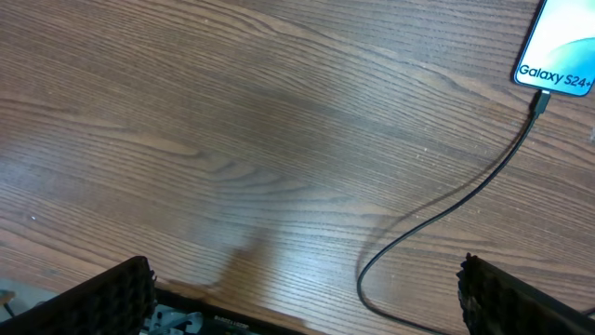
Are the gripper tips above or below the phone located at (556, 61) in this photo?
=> Below
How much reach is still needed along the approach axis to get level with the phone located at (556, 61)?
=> About 24 cm
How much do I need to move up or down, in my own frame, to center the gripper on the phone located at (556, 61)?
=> Up by 4 cm
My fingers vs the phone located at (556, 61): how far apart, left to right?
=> Right by 25 cm
